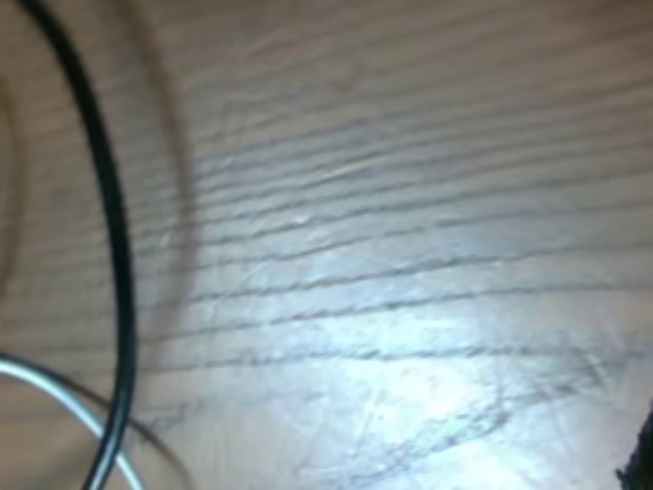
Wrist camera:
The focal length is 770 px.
- true distance the spot at pixel (x=503, y=392) to the spot at pixel (x=17, y=323): 5 inches.
- the spot at pixel (x=31, y=36) depth from viewpoint: 7 inches.
- measured depth of the spot at pixel (x=60, y=239): 7 inches.
- distance camera to the spot at pixel (x=503, y=392): 8 inches.
- range to the spot at pixel (x=185, y=227): 7 inches.
